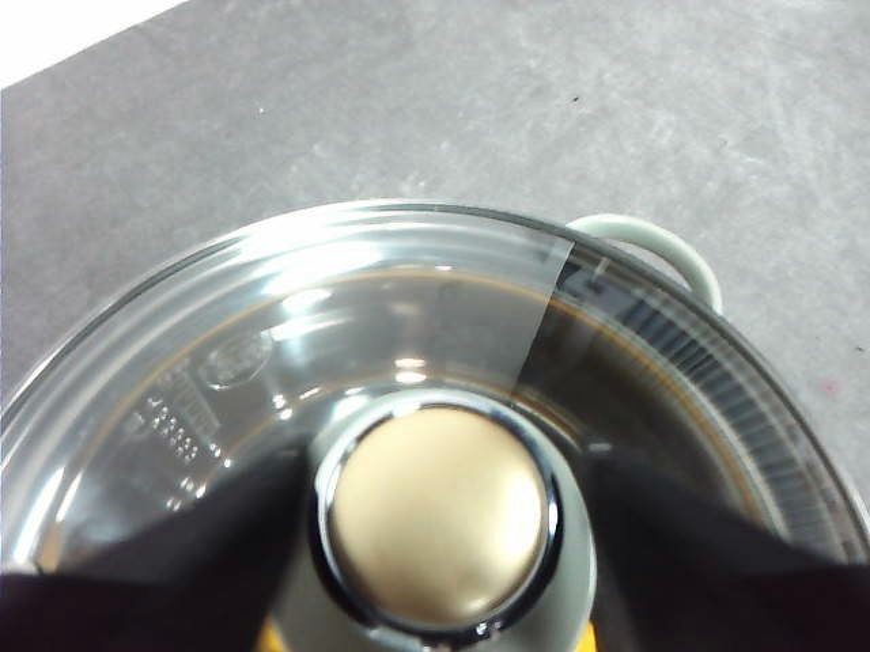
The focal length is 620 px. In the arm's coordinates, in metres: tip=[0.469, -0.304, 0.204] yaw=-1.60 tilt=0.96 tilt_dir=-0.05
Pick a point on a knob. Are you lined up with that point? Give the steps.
Knob: pixel (442, 516)
Where the gripper would land if lowered vertically: (444, 451)
Offset right in the picture ~ 0.000 m
Offset up in the picture ~ -0.018 m
Picture right, in the arm's axes = (cos(yaw), sin(yaw)) = (cos(-1.60), sin(-1.60)) = (-0.029, -1.000)
Picture up, in the arm's axes = (-sin(yaw), cos(yaw)) = (1.000, -0.029)
Move = offset right * picture right + offset up * picture up = 0.000 * (-0.029, -1.000) + (-0.018) * (1.000, -0.029) = (-0.018, 0.001) m
New position = tip + move = (0.469, -0.304) + (-0.018, 0.001) = (0.451, -0.303) m
Length of the move = sqrt((-0.018)**2 + 0.001**2) = 0.018 m
Lined up (within 0.02 m)? 0.018 < 0.02, so yes
